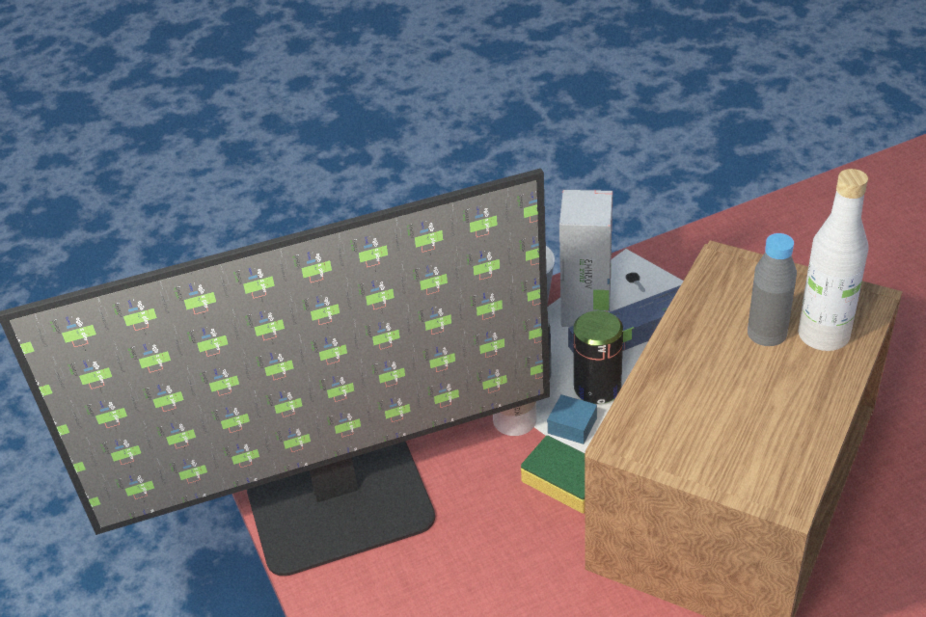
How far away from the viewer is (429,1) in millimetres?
3804

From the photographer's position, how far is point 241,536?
7.687 feet

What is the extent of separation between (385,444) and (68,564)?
3.510 ft

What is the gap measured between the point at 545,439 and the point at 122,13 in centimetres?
279.7

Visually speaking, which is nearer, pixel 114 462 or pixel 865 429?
pixel 114 462

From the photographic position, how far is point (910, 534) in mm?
1493

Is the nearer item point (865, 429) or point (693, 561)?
point (693, 561)

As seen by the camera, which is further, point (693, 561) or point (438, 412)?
point (438, 412)

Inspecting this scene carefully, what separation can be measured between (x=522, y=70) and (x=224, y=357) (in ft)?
7.504

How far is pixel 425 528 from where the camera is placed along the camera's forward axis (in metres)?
1.540

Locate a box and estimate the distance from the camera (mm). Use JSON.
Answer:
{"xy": [585, 253], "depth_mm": 1696}

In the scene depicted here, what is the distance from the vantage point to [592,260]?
1704 millimetres

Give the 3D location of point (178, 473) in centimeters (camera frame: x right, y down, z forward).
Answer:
(-33.6, 19.6, 144.6)

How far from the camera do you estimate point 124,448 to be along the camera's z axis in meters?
1.392

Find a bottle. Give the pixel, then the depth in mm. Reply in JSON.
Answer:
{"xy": [836, 268], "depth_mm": 1350}

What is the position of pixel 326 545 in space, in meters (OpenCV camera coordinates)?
(-0.171, 0.296, 1.528)

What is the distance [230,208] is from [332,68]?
26.33 inches

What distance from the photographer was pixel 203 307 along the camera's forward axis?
1298 millimetres

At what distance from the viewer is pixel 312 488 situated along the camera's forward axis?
1.596m
